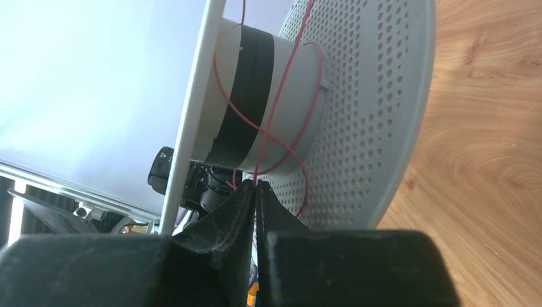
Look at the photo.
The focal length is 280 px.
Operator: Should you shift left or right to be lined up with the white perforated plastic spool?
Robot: right
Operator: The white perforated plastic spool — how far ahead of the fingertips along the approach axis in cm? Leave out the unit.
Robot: 1.8
